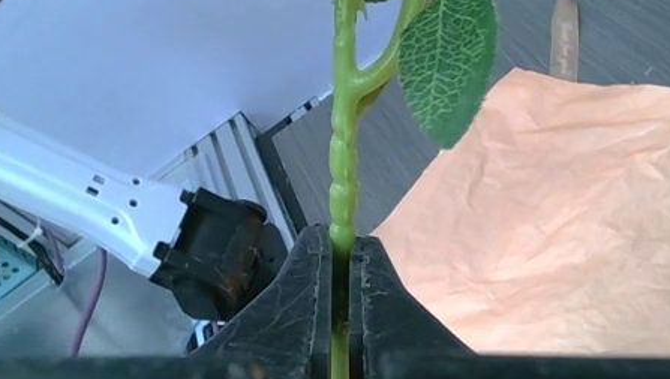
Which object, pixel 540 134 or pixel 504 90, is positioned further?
pixel 504 90

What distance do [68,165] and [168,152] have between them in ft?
1.207

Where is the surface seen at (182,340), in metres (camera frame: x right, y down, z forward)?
(-0.150, 0.149, 0.649)

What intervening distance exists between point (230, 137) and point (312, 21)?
0.574 feet

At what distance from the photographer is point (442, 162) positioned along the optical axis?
1.939 feet

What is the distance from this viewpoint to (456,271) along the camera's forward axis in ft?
1.730

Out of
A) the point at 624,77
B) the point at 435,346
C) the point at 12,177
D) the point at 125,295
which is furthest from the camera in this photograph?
the point at 125,295

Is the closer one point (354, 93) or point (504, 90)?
point (354, 93)

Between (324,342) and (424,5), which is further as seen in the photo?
(424,5)

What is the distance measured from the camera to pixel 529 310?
1.557 ft

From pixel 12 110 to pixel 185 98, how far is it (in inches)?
7.52

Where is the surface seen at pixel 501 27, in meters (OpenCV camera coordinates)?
(0.176, -0.172, 0.675)

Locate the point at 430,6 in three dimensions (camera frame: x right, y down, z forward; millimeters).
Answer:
(19, -36, 127)

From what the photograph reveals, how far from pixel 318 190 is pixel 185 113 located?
23.8 cm

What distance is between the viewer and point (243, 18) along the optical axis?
757 millimetres

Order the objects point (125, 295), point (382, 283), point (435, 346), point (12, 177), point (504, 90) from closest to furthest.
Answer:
point (435, 346)
point (382, 283)
point (12, 177)
point (504, 90)
point (125, 295)

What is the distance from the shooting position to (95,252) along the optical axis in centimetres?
81.4

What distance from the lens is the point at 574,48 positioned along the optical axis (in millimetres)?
602

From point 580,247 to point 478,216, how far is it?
9.5 cm

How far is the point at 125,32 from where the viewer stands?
0.722 m

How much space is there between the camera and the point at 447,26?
12.6cm

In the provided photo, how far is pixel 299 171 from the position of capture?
711 millimetres
